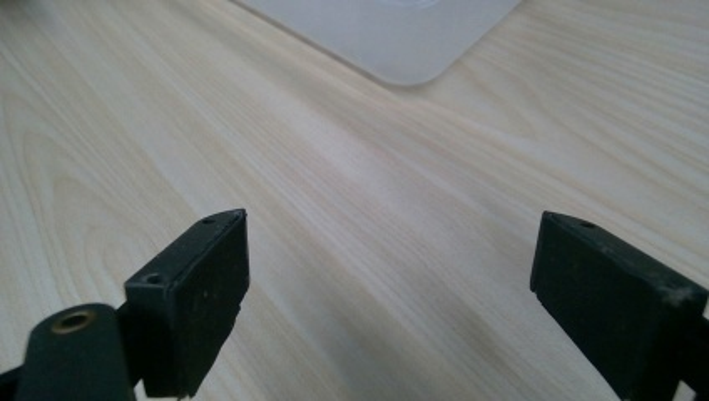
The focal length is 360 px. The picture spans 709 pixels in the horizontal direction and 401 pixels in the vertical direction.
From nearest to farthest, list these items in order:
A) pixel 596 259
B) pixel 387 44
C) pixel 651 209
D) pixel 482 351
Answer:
pixel 596 259
pixel 482 351
pixel 651 209
pixel 387 44

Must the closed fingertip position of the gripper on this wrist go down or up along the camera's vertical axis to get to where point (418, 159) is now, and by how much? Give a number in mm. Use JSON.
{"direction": "up", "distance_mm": 25}

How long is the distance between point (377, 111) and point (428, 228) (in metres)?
0.067

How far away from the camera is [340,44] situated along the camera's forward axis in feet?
0.662

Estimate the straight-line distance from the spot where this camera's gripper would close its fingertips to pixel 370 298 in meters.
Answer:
0.035

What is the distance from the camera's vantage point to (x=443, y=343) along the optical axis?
12.2cm

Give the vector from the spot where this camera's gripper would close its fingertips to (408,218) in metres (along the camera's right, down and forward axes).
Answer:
(0.013, 0.001, 0.035)

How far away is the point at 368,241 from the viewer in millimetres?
143

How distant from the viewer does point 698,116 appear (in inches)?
6.41

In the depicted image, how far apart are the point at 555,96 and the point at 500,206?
71 millimetres

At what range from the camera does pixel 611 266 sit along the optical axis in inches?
2.73

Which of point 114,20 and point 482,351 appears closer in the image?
point 482,351

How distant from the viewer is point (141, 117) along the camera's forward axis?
18.8cm

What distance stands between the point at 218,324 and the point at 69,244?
4.69 inches

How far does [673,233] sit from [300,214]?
144mm

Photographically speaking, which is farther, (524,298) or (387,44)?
(387,44)

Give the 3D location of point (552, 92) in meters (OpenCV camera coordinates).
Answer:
(0.097, -0.053, 0.177)

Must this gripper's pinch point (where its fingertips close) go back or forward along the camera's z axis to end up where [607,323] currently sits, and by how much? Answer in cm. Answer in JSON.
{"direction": "back", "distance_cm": 4.2}

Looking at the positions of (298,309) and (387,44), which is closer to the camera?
(298,309)

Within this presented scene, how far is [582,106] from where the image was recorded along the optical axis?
6.72 inches

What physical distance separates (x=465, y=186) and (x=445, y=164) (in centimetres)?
1.4

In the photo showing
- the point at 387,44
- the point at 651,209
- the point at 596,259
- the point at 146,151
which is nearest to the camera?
the point at 596,259

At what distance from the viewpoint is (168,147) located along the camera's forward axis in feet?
0.578

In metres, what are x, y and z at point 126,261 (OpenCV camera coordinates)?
(-0.092, 0.025, 0.146)

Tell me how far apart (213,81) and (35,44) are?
134mm

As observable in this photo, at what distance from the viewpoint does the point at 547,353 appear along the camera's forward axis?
11.8 cm

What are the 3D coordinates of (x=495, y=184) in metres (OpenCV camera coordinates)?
(0.060, -0.007, 0.153)
